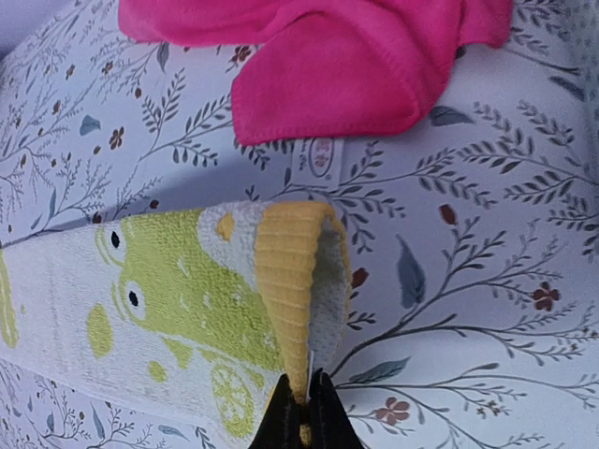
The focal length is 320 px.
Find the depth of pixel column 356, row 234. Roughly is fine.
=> 14 centimetres
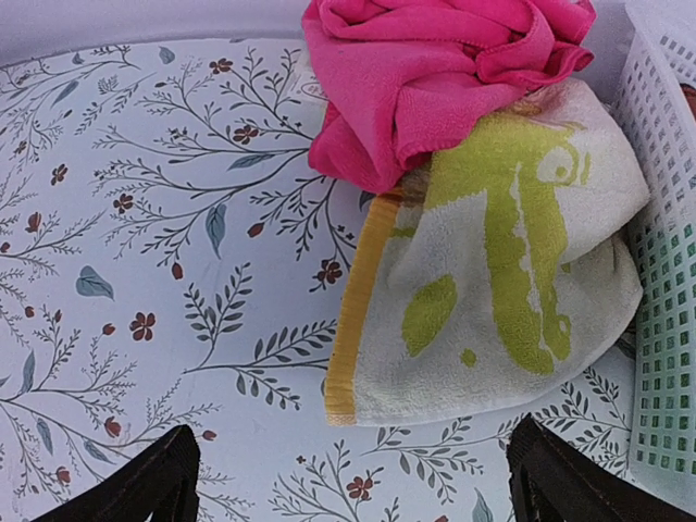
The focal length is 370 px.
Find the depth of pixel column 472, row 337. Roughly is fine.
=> 18 centimetres
